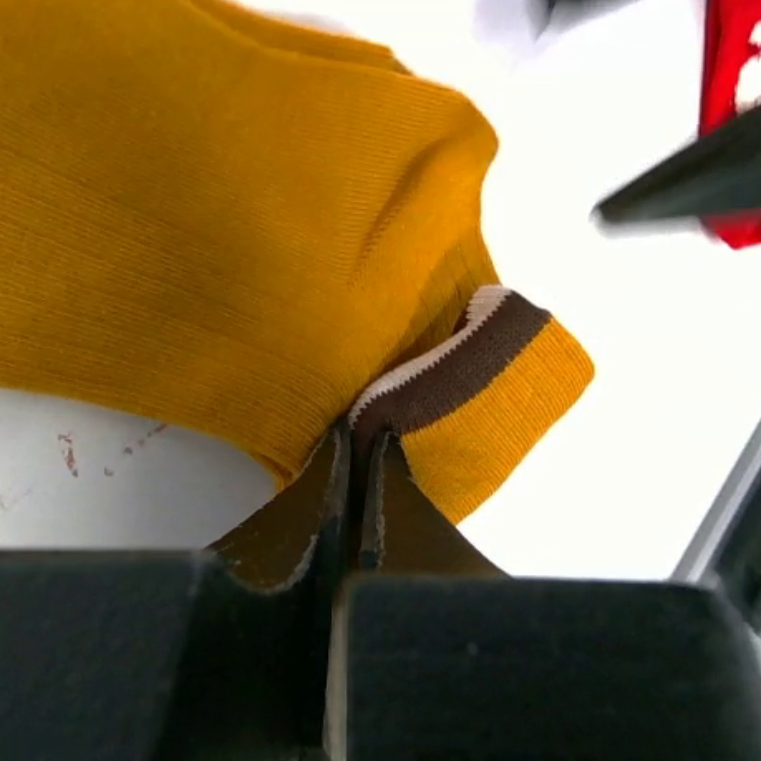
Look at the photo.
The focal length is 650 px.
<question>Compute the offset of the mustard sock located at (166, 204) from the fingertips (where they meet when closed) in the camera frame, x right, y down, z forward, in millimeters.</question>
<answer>[-37, -48, -28]</answer>
